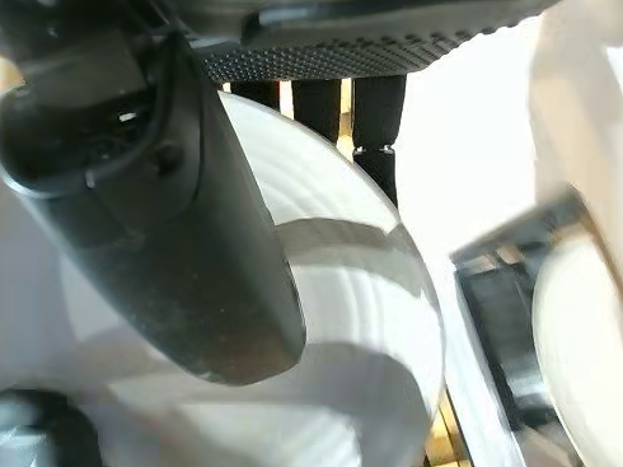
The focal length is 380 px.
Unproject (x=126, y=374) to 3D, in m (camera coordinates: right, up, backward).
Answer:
(-0.079, -0.061, -0.160)

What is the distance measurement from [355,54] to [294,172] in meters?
0.054

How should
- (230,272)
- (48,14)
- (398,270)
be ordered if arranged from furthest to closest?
1. (398,270)
2. (230,272)
3. (48,14)

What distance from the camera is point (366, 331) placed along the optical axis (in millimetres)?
143

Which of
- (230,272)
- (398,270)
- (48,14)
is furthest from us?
(398,270)

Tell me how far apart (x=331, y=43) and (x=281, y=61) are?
14 millimetres

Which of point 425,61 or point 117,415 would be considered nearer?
point 425,61

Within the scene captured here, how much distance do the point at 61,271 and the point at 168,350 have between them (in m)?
0.101

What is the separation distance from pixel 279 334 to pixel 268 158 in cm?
5.5

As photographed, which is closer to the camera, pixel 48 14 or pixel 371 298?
pixel 48 14

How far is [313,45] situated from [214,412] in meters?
0.148

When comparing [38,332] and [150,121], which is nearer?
[150,121]

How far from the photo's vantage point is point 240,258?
0.072 m

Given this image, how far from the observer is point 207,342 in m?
0.081

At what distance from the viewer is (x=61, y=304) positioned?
0.153 meters

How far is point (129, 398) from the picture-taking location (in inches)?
6.32

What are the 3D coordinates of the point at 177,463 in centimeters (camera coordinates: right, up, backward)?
(-5.8, -9.9, -16.2)

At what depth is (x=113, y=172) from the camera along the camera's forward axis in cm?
5.1

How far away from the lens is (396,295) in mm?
133

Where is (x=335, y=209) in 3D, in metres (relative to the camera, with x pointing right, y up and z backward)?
(0.008, 0.008, -0.128)

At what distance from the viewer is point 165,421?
162 millimetres

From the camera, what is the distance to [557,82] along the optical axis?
183 millimetres

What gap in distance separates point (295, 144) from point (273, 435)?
0.385 ft
